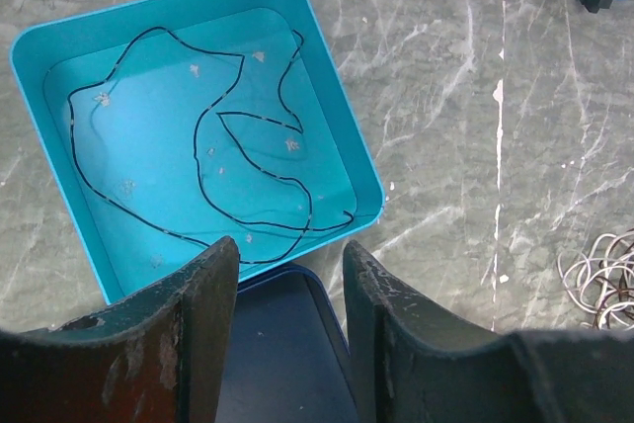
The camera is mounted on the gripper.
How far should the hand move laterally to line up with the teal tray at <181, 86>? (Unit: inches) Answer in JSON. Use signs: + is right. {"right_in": -3.5}
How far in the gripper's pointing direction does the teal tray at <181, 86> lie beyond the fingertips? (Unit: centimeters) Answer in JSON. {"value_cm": 17.7}
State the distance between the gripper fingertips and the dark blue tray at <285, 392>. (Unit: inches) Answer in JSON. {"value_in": 8.1}
